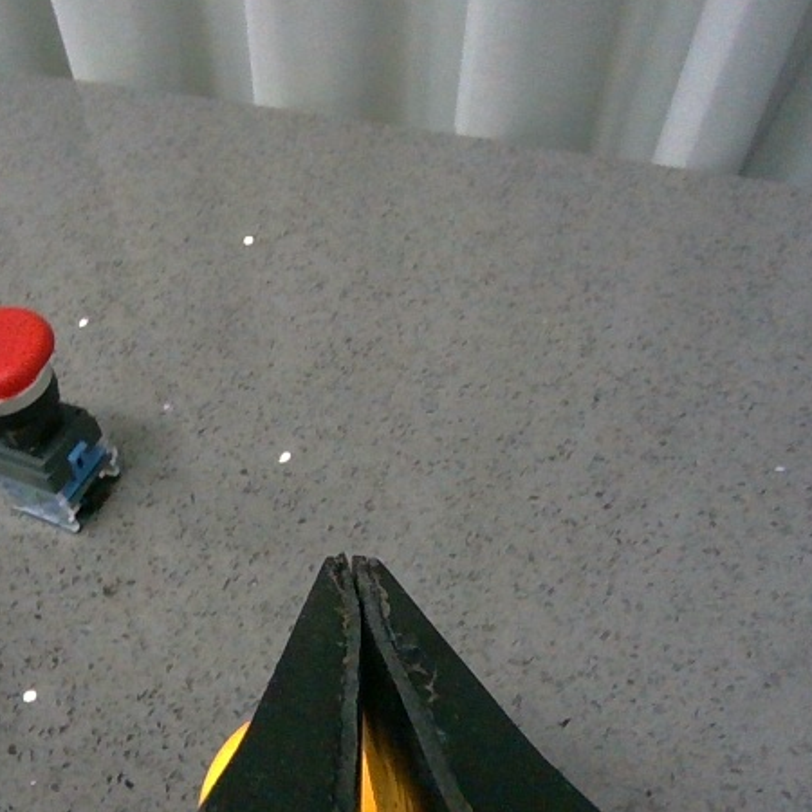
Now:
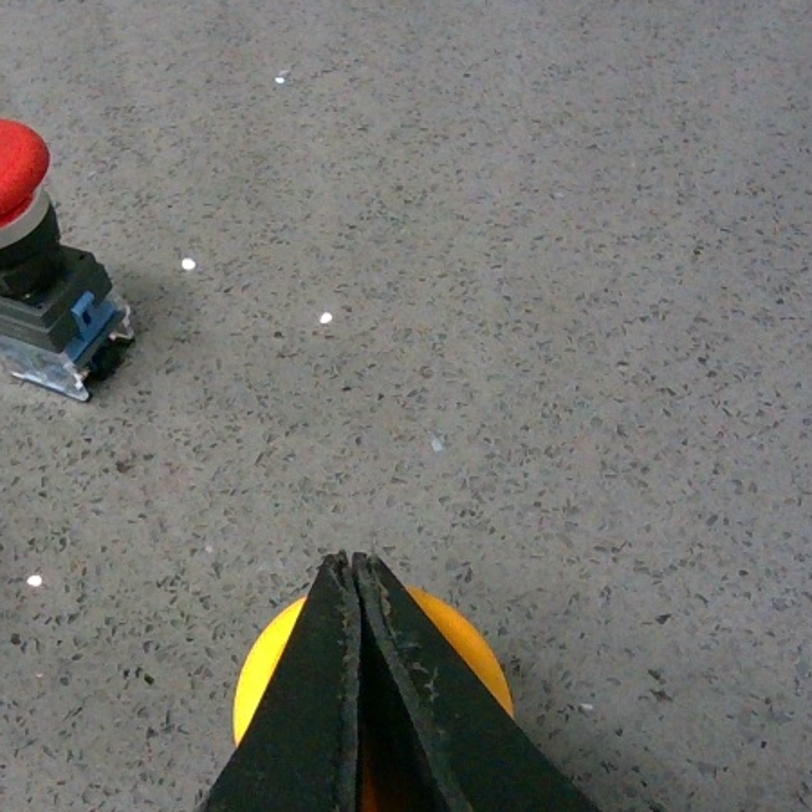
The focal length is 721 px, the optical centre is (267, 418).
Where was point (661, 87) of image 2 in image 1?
[568, 252]
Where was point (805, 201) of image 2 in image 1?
[684, 354]
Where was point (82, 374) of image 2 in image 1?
[74, 509]
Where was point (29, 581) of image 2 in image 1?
[25, 696]
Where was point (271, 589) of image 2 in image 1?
[235, 701]
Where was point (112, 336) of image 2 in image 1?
[101, 474]
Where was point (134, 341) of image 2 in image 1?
[119, 478]
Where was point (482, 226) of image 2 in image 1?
[418, 374]
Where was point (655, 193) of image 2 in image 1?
[563, 347]
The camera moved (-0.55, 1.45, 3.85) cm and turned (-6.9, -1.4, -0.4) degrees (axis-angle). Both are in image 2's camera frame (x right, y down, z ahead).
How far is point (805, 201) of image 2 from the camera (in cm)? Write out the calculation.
In image 1: (684, 354)
Lens distortion: small
Without the rotation = (684, 354) rotated by (6.9, 1.4, 0.4) degrees = (717, 267)
Shift in x = 717 − 805 = -88 px
Pixels from centre = 717 − 267 = 450 px
Depth = (focal length × move right − pixels from centre × move ahead) / shift = (721 × (-0.55) − 450 × 3.85) / (-88) = (-396.55 − 1732.5) / (-88) = -2129.05 / (-88) = 24.2 cm
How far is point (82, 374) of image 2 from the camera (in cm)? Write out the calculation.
In image 1: (74, 509)
Lens distortion: small
Without the rotation = (74, 509) rotated by (6.9, 1.4, 0.4) degrees = (94, 420)
Shift in y = 420 − 374 = 46 px
Pixels from centre = 420 − 418 = 2 px
Depth = (focal length × move down − pixels from centre × move ahead) / shift = (721 × 1.45 − 2 × 3.85) / 46 = (1045.45 − 7.7) / 46 = 1037.75 / 46 = 22.6 cm
